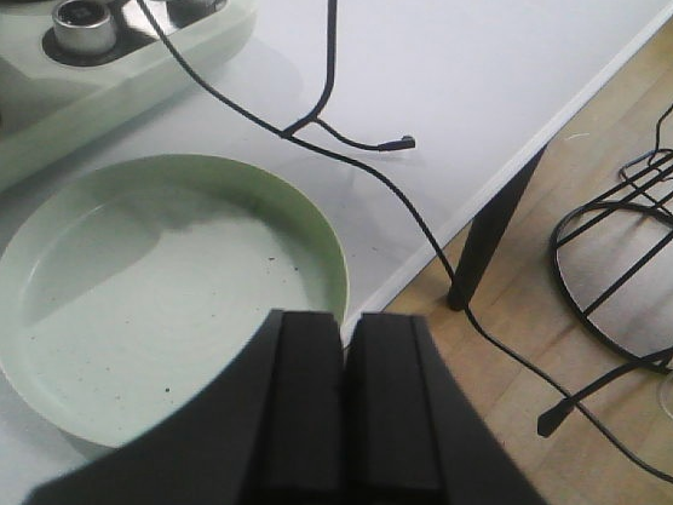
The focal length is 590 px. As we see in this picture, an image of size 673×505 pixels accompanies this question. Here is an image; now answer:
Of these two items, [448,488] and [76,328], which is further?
[76,328]

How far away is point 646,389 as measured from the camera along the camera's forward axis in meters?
1.280

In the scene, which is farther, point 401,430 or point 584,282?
point 584,282

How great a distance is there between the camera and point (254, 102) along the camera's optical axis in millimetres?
450

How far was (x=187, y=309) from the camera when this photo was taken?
13.22 inches

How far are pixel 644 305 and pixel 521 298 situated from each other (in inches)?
12.04

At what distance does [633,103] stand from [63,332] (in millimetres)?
1970

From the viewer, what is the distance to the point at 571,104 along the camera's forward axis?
50.3 centimetres

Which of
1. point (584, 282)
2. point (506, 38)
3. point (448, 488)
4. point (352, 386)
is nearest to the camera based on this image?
point (448, 488)

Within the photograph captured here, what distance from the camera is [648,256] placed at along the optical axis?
1.263 meters

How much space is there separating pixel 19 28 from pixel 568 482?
1.151 m

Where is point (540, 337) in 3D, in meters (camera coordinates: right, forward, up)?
(0.451, 1.322, -0.187)

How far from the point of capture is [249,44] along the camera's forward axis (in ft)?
1.606

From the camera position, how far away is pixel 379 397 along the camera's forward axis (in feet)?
0.282

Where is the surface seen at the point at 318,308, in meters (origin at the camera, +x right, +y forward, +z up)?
(-0.010, 0.345, -0.032)

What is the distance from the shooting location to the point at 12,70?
0.349 m

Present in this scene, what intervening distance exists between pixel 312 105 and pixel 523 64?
0.679 ft

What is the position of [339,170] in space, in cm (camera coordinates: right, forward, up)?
(0.2, 42.1, 5.9)

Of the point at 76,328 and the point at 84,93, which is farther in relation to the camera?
the point at 84,93

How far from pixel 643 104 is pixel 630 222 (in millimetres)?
543

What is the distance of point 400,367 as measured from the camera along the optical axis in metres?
0.094

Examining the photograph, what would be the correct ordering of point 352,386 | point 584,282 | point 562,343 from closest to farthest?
point 352,386 < point 562,343 < point 584,282

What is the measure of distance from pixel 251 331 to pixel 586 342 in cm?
117.5
